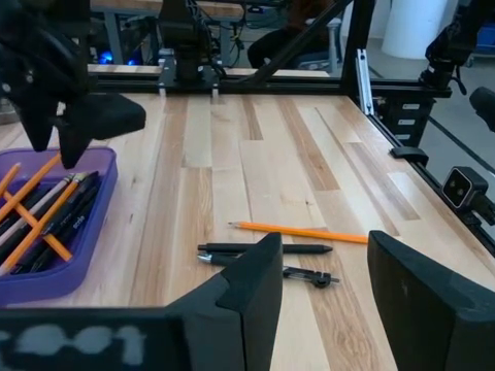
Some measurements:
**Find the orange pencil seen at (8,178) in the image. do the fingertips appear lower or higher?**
In the image, the fingertips appear lower than the orange pencil seen at (8,178).

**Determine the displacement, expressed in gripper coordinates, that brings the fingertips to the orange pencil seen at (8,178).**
The gripper should go 34.9 cm to the left, 6.5 cm down and 26.9 cm forward.

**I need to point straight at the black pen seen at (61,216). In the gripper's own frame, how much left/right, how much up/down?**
The alignment correction needed for the black pen seen at (61,216) in the gripper's frame is 26.0 cm to the left and 9.1 cm down.

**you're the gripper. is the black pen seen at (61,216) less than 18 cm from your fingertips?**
Nope.

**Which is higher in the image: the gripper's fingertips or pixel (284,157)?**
In the image, pixel (284,157) appears higher than the gripper's fingertips.

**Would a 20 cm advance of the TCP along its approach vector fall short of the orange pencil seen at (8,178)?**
Yep.

